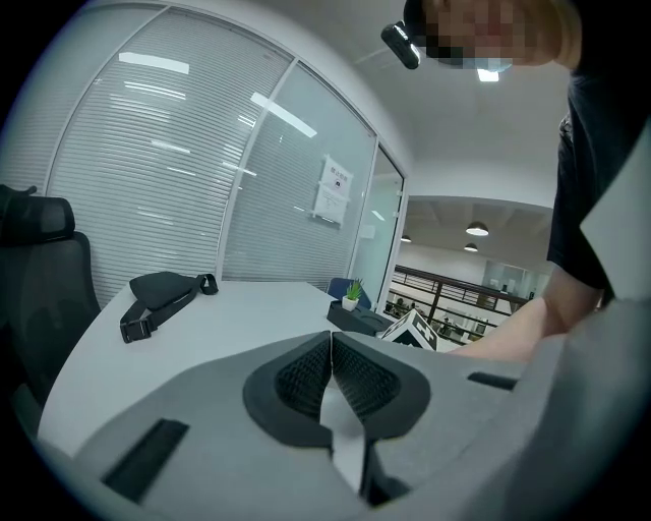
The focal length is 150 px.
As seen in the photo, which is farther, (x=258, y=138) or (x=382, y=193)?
(x=382, y=193)

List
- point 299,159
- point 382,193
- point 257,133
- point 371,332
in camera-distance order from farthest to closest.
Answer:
point 382,193, point 299,159, point 257,133, point 371,332

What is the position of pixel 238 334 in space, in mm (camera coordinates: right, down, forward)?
(-251, 215, 375)

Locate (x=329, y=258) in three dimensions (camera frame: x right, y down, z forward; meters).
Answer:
(0.016, 0.002, 1.237)

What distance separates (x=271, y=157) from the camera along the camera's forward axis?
76.7 centimetres

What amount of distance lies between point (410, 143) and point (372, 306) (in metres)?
2.505

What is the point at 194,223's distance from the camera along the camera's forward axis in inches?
23.21

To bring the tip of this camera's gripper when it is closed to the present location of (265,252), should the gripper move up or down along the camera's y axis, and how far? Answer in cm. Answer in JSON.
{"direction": "up", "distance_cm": 8.9}

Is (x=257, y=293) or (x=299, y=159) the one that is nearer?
(x=257, y=293)

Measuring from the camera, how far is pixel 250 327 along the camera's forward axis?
427 millimetres

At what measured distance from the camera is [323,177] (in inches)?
40.55

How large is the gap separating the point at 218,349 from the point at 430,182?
266.9 cm

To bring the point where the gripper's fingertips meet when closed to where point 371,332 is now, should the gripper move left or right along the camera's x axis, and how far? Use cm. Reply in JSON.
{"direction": "right", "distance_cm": 13.2}

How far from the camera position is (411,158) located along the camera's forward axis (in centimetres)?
191.7

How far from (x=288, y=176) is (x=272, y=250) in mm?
472

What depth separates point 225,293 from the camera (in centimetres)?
59.2

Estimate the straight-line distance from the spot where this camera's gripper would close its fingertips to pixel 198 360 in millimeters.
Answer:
352

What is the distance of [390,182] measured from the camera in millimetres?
1755

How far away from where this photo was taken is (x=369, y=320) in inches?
20.18

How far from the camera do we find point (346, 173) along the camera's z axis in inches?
45.86

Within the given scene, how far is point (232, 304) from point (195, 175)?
2.048ft

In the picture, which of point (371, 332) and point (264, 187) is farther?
point (264, 187)

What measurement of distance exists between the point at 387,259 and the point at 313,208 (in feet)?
4.605

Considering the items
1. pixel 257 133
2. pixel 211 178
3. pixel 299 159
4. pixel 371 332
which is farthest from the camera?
pixel 299 159

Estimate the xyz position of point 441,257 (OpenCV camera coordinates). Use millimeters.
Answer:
(3666, -24, 4235)

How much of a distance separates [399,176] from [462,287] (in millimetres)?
1764

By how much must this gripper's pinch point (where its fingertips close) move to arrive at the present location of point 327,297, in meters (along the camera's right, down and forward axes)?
(-0.008, 0.171, 0.757)
